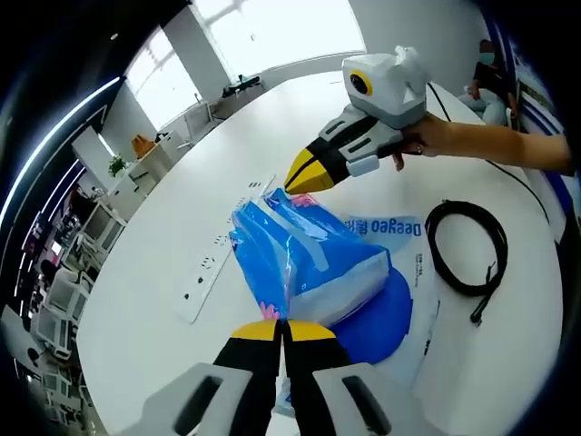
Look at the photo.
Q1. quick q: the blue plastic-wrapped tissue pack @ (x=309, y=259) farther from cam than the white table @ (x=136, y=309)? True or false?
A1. false

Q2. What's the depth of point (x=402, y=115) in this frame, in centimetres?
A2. I'd say 12.3 cm.

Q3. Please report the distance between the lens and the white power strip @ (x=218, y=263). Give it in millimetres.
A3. 269 mm from the camera.

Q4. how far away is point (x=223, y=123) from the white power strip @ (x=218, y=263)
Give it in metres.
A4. roughly 0.924 m

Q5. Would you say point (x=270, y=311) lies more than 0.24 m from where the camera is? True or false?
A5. false

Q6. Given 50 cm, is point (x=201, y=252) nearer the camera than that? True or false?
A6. true

